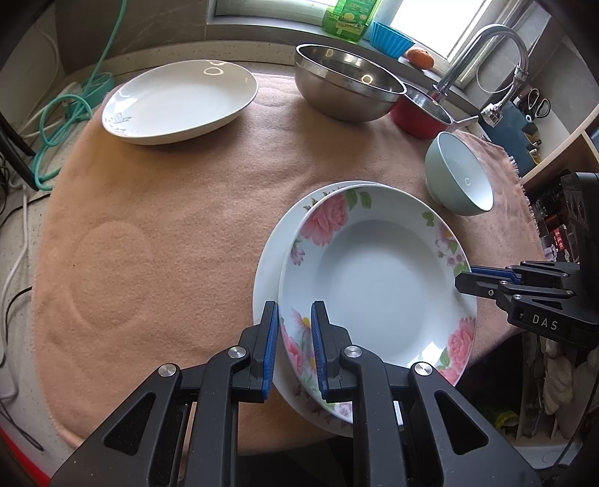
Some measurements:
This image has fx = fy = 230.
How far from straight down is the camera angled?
27 degrees
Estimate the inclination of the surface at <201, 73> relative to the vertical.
47 degrees
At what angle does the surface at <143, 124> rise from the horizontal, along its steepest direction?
7 degrees
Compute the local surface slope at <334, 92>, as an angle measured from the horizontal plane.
78 degrees
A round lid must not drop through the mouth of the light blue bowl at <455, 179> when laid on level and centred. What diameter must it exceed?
0.103 m
